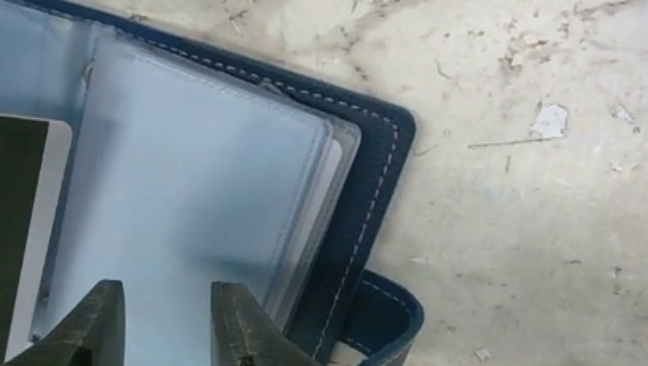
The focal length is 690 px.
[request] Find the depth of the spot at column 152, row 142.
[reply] About 6.4 inches
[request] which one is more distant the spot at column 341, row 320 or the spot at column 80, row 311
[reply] The spot at column 341, row 320
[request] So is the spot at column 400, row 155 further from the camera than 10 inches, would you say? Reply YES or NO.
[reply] NO
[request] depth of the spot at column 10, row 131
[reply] About 5.5 inches
